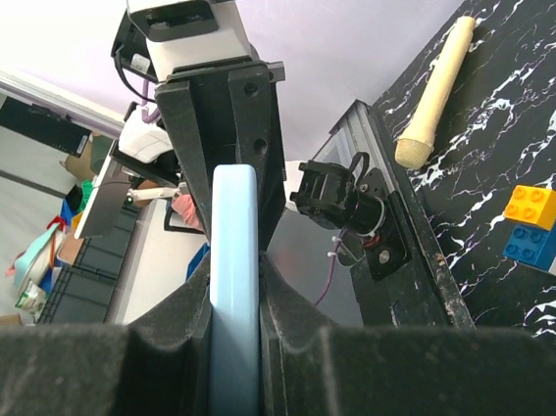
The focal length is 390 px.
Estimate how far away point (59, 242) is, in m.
2.472
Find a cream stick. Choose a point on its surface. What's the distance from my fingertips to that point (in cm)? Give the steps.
Where the fingertips would meet: at (238, 257), depth ≈ 14.9 cm
Cream stick: at (433, 91), depth ≈ 54.3 cm
Ahead = object depth − fingertip depth = 54.3 − 14.9 = 39.4 cm
Right of the fingertips ≈ 27.4 cm
Down from the fingertips ≈ -18.4 cm
Total distance = √(ahead² + right² + down²) = √(39.4² + 27.4² + (-18.4)²) = 51.4 cm
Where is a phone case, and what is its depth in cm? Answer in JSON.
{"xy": [234, 291], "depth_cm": 9.4}
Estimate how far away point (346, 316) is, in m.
0.586
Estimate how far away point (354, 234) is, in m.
0.644
